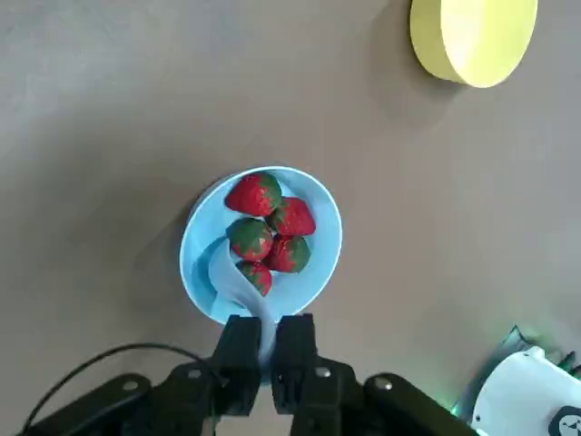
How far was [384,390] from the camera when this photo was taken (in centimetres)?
9.8

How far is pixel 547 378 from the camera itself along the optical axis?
495 millimetres

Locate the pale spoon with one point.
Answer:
(231, 278)

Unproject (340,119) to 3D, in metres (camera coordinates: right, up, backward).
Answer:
(0.040, 0.086, -0.296)

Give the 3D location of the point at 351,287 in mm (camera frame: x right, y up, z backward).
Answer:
(59, -66, -353)

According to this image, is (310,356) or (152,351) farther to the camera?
(152,351)

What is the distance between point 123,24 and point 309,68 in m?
0.130

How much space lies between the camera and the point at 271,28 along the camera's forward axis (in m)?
0.250

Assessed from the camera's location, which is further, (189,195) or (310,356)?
(189,195)

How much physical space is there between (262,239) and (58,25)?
173 mm

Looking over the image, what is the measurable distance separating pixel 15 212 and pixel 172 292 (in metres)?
0.112

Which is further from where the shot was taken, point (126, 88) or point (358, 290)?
point (358, 290)

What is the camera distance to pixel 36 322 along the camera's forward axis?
0.229 m

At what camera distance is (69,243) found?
0.742 ft

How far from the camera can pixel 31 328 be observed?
229 mm

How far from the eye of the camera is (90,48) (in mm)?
205

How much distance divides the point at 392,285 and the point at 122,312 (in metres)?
0.265

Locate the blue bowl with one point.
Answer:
[196,253]

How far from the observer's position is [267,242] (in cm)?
25.2
